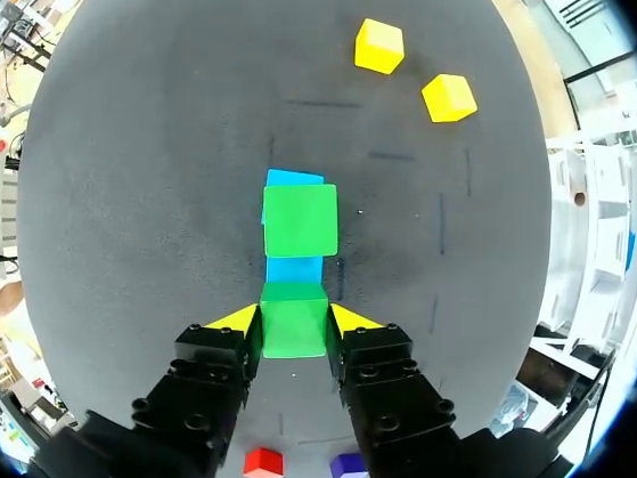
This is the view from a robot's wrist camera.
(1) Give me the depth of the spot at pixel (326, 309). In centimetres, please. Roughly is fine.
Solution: 10 centimetres
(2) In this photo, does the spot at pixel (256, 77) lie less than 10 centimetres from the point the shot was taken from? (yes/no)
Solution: No
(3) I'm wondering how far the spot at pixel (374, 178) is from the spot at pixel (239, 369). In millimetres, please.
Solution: 138 millimetres
